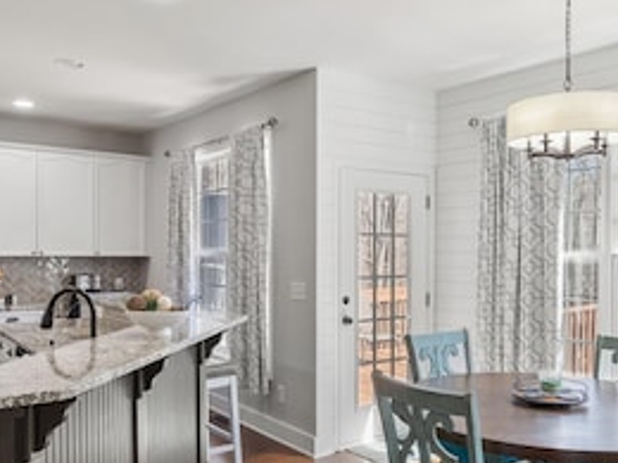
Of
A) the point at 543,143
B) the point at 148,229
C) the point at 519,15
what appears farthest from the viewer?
the point at 148,229

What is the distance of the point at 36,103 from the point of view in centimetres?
561

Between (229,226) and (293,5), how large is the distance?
231 cm

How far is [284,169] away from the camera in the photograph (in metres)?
4.76

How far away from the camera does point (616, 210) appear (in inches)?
157

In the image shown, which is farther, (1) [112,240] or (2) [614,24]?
(1) [112,240]

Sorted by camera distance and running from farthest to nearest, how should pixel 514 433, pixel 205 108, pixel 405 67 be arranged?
pixel 205 108
pixel 405 67
pixel 514 433

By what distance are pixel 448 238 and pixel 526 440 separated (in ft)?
9.15

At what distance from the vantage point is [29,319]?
5828mm

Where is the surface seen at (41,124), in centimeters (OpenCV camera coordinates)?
(-263, -105, 643)

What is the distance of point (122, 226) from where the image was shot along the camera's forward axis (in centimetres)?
666

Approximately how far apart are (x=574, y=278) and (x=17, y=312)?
472 cm

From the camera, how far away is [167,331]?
313cm

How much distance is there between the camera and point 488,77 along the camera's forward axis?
15.3 feet

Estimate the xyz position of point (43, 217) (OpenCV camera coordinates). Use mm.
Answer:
(-2510, -131, 6179)

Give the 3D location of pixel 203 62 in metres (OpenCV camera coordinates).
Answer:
(-0.71, -1.13, 4.37)

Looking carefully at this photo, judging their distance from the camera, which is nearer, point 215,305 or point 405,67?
point 405,67

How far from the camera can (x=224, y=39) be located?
12.7 feet

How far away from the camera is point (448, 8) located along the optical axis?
338 cm

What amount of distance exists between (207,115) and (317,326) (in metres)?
2.34

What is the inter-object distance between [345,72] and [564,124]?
217 centimetres

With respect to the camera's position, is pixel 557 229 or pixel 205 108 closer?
pixel 557 229

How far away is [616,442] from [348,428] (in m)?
2.55
